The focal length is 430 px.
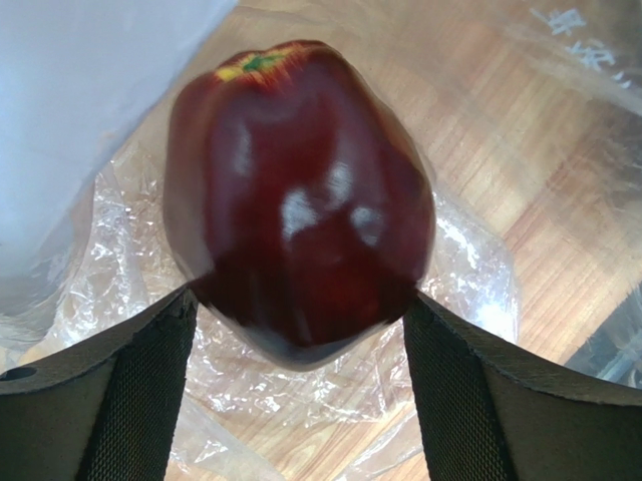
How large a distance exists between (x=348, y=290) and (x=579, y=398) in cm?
6.5

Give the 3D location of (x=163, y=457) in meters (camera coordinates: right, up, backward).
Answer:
(-0.043, -0.059, -0.115)

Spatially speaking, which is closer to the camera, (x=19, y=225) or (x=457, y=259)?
(x=19, y=225)

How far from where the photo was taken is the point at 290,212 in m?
0.110

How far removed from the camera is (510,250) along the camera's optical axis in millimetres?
190

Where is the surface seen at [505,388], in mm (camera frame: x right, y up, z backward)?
(32, -26, -77)

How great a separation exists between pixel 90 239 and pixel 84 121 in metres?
0.045

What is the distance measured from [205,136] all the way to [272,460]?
0.511 ft

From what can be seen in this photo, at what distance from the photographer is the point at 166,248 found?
0.170 m

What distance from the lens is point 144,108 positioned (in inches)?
6.14

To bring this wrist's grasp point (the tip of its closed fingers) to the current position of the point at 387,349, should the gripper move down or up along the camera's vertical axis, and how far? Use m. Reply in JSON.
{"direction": "down", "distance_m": 0.029}

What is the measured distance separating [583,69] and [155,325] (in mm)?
183

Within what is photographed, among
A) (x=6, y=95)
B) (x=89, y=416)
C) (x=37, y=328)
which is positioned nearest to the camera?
(x=89, y=416)

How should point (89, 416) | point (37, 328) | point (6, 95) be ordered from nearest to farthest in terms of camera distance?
point (89, 416) → point (6, 95) → point (37, 328)

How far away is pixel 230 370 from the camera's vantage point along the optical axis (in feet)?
0.610

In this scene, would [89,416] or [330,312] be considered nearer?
[89,416]

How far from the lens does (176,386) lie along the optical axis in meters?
0.125

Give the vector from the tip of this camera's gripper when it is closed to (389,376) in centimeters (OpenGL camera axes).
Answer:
(3.9, -4.2, -4.8)

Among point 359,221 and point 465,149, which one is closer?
point 359,221

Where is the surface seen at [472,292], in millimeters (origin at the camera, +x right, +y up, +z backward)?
(66, -23, -192)

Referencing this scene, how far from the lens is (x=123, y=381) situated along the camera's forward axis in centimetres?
8.8

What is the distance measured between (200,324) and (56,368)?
0.332 ft

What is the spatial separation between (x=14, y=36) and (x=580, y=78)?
0.211m

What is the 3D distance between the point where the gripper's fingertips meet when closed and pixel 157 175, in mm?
71

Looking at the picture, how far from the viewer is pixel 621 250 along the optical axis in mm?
197

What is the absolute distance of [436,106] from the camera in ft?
0.559

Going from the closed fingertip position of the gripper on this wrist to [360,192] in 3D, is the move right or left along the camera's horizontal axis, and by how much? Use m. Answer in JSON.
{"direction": "right", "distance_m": 0.019}
